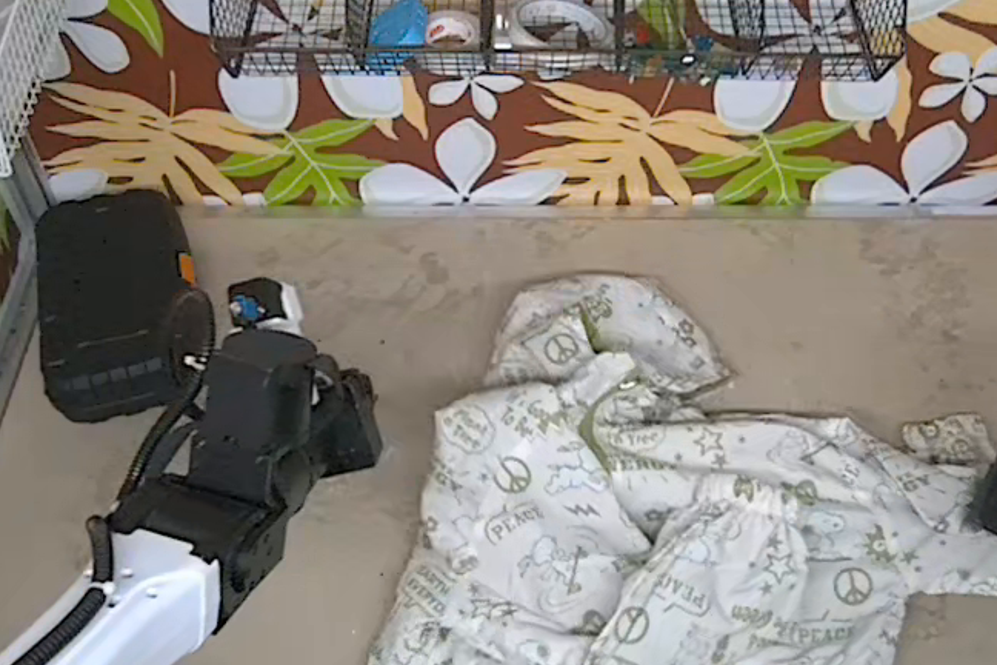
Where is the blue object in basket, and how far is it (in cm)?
(400, 22), 94.5 cm
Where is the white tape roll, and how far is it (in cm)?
(594, 25), 99.2 cm
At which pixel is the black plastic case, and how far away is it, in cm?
(119, 314), 106.5 cm
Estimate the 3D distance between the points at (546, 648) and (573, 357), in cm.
24.4
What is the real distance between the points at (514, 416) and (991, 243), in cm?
63.6
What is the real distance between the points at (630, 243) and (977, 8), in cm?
41.1
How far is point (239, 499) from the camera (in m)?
0.65
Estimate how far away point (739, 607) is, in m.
0.85
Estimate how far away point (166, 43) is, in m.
1.10
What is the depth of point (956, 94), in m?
1.16
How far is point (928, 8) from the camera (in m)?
1.07
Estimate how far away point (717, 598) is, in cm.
86.5
